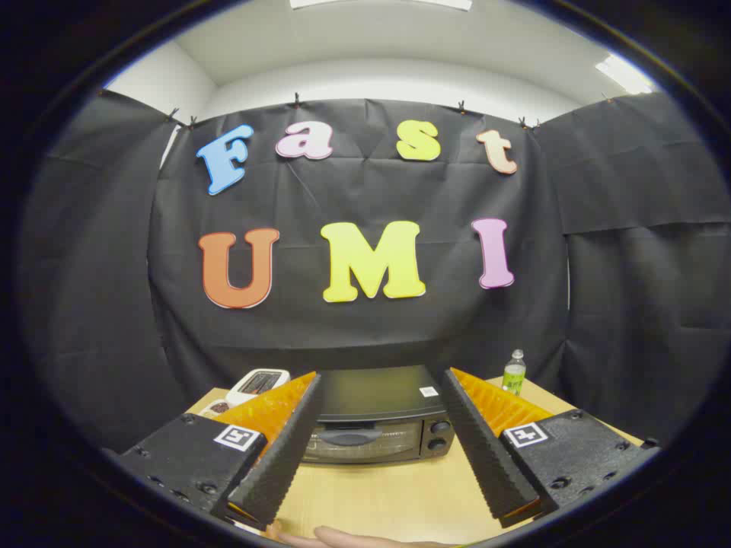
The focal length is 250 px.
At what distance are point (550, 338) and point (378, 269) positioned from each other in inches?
33.65

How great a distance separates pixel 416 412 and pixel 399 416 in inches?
1.33

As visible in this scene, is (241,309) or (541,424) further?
(241,309)

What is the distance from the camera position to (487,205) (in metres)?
0.866

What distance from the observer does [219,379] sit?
27.62 inches

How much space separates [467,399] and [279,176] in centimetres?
93.2

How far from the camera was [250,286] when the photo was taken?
75.7 cm

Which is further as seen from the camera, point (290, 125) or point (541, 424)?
point (290, 125)

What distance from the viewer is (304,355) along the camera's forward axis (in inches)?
29.63

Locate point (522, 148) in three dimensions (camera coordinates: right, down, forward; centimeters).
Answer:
(79.2, -75.8, 89.9)

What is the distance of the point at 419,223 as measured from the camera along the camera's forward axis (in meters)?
0.851

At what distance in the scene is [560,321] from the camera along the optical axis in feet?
2.740

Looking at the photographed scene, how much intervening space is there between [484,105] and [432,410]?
160.0 cm

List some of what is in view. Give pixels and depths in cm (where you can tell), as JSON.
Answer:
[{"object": "black toaster oven", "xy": [376, 415], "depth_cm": 35.5}, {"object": "wooden table", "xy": [384, 495]}, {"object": "small green-labelled bottle", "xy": [514, 373], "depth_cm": 50.0}]

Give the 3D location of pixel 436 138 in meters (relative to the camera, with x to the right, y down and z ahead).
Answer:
(0.298, -0.688, 0.884)

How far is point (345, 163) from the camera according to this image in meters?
0.837

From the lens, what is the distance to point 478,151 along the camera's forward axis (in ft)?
2.924
